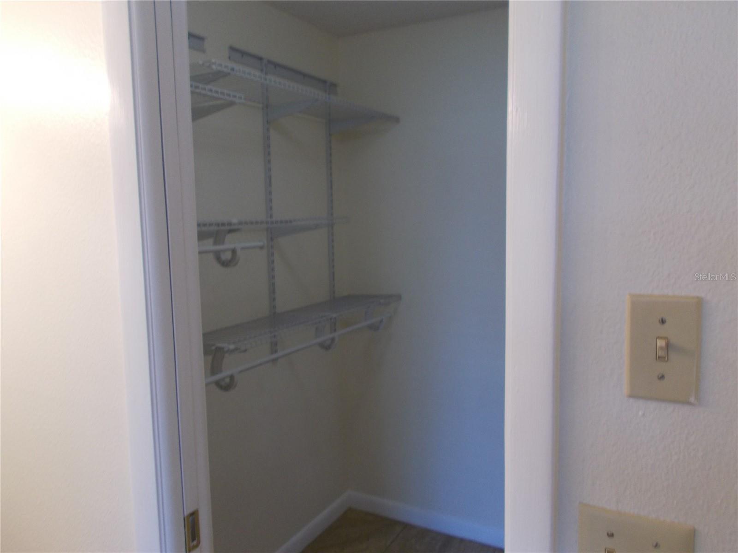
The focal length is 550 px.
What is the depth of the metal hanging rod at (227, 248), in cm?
169.4
